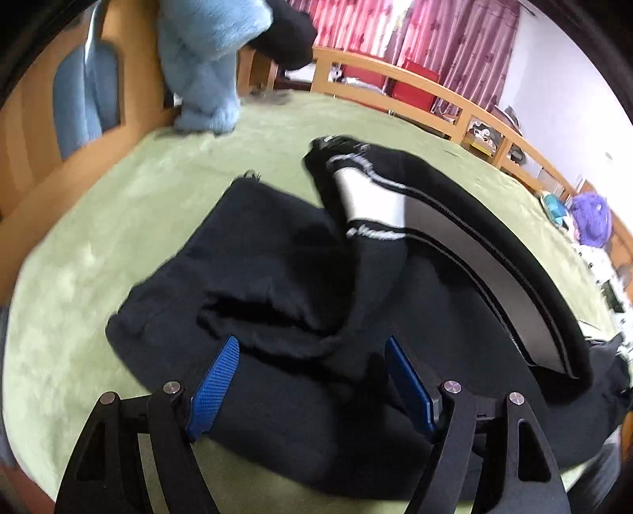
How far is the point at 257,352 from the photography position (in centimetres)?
12.1

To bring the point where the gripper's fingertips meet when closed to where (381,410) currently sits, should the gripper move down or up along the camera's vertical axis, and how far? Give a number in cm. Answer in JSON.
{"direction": "down", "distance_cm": 3.5}

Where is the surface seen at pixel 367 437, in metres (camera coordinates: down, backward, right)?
(0.083, -0.101, 0.028)

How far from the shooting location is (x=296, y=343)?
0.118 meters

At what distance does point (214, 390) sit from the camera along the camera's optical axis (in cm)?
7.9

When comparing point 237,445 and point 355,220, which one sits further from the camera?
point 355,220

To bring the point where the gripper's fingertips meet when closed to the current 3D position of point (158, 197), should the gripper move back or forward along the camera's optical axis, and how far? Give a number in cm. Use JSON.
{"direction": "forward", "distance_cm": 8.3}

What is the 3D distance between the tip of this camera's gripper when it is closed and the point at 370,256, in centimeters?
5.6

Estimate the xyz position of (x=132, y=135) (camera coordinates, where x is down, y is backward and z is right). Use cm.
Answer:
(-22.5, -26.3, -29.1)

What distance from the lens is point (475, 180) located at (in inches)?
22.60

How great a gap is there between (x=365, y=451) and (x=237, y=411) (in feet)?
0.220

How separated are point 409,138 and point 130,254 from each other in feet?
2.676

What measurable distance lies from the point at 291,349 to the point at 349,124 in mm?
678

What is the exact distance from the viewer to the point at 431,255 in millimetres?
155

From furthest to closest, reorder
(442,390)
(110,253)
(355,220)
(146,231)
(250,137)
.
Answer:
(250,137), (146,231), (110,253), (355,220), (442,390)

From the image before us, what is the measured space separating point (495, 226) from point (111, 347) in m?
0.252

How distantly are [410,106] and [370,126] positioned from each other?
1.253 ft

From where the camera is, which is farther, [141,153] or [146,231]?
[141,153]

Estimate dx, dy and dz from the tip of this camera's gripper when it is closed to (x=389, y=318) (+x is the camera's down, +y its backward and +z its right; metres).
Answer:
(-0.010, -0.004, 0.045)

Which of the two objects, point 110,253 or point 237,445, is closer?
point 237,445

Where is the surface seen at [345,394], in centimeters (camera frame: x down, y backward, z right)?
(6.1, -11.3, 1.7)

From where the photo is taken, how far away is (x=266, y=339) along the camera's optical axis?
120mm

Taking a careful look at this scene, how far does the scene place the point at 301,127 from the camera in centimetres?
47.6

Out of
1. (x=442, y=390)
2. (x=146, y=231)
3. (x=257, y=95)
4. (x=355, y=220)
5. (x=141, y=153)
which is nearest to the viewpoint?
(x=442, y=390)

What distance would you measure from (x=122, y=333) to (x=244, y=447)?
9.2 centimetres

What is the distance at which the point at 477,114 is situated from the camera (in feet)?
2.358

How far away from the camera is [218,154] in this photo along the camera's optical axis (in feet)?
1.010
